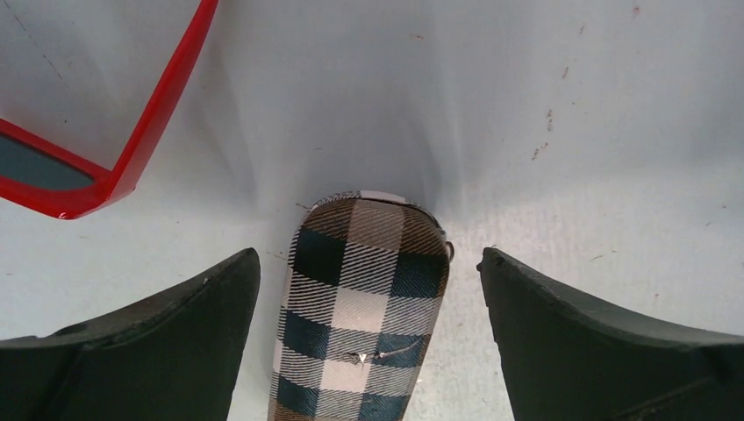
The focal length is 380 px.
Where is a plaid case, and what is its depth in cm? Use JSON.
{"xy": [370, 252], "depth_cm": 12.7}
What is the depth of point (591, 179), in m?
0.155
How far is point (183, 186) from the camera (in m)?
0.157
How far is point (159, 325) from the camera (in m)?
0.079
